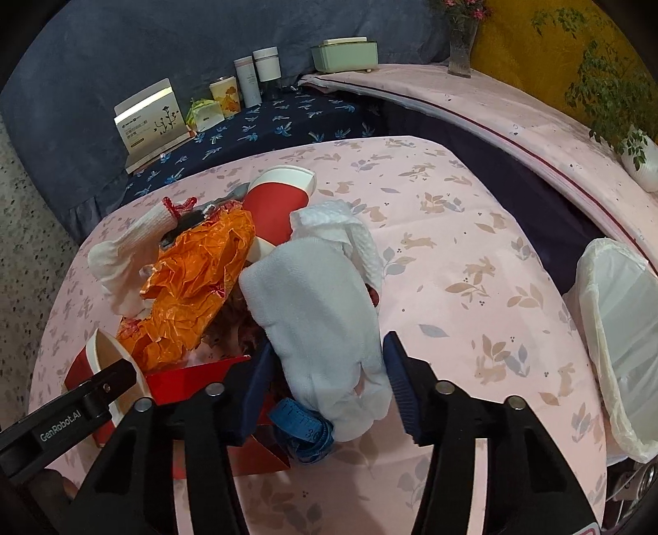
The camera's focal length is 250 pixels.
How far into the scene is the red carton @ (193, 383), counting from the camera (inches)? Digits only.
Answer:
4.6
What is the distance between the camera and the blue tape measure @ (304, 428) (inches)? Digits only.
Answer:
3.8
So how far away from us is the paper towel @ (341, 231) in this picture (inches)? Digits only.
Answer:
5.7
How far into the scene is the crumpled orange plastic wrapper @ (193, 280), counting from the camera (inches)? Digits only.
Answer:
4.5
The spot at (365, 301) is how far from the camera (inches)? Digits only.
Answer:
4.2
